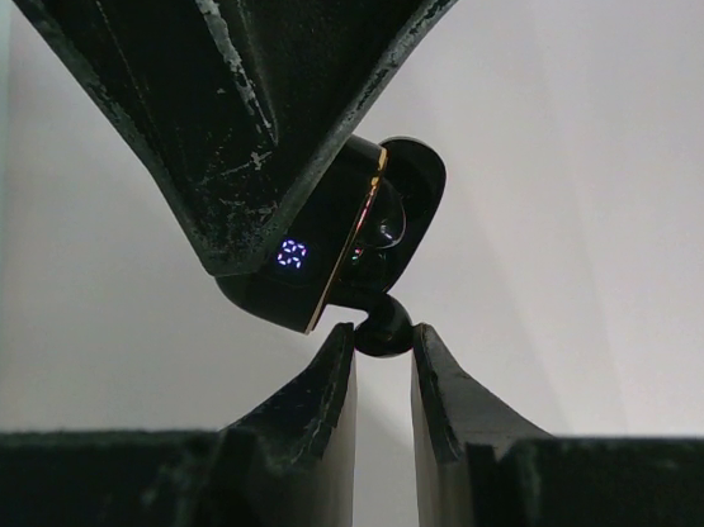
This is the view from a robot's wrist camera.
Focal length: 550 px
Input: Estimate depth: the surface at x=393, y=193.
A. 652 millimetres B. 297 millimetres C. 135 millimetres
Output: C
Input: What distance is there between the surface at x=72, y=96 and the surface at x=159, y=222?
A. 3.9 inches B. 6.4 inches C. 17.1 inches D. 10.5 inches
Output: B
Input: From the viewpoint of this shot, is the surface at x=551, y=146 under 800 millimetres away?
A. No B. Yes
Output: B
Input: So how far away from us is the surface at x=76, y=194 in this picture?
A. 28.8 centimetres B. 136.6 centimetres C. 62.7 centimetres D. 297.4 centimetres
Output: C
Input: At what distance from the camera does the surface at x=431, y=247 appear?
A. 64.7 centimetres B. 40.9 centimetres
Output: A
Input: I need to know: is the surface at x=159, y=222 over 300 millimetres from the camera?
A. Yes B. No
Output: A
